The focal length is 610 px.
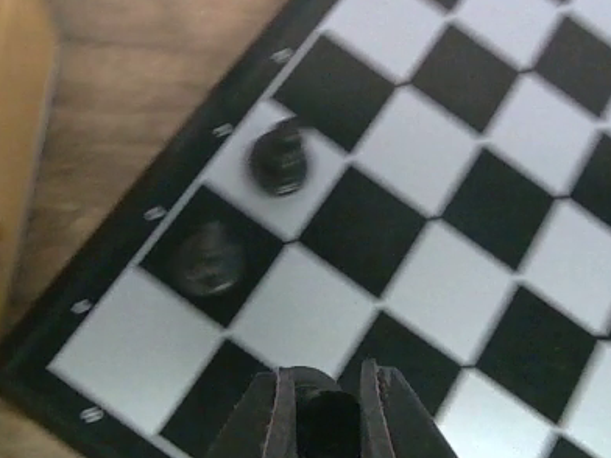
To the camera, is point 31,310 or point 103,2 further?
point 103,2

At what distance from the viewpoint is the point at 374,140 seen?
0.188 meters

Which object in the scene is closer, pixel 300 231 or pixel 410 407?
pixel 410 407

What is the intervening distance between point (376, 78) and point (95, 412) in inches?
4.97

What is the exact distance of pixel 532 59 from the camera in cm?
20.2

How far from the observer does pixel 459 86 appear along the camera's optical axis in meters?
0.196

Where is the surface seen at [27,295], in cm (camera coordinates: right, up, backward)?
(-8.1, -1.9, -18.2)

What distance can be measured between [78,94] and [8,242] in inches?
2.05

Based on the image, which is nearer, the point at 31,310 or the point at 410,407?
the point at 410,407

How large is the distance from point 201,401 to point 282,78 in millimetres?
97

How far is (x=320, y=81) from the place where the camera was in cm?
19.0

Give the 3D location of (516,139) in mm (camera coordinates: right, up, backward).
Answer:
(69, 29, -196)

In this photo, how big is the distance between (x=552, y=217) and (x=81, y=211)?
147 millimetres

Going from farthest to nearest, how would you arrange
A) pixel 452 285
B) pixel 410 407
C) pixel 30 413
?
pixel 452 285 > pixel 30 413 > pixel 410 407

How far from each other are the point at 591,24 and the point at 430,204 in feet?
0.308

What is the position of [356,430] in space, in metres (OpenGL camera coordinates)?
(0.008, -0.030, -0.094)

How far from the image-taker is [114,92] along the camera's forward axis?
0.646 ft

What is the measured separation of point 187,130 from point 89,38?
5.2cm

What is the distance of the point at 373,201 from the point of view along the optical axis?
18.5 centimetres

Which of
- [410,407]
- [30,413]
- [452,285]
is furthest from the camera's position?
[452,285]

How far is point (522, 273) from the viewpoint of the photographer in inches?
7.36

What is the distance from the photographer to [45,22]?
18.4cm

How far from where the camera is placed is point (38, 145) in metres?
0.189
